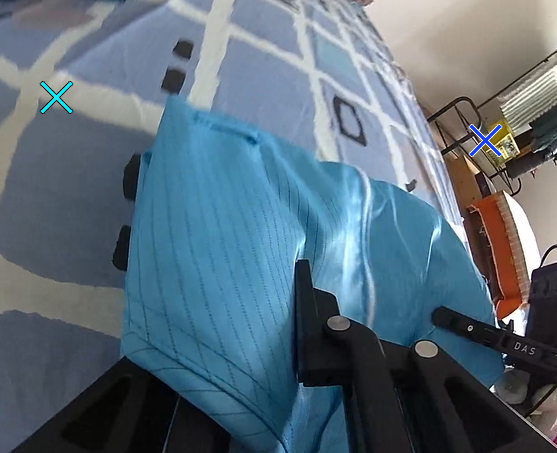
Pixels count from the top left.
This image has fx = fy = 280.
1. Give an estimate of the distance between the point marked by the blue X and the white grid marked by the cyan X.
The real-world distance between the point marked by the blue X and the white grid marked by the cyan X is approximately 93.5 inches.
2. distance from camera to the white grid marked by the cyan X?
The range from the camera to the white grid marked by the cyan X is 5.6 inches.
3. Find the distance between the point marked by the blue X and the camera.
The camera depth at the point marked by the blue X is 66.1 inches.
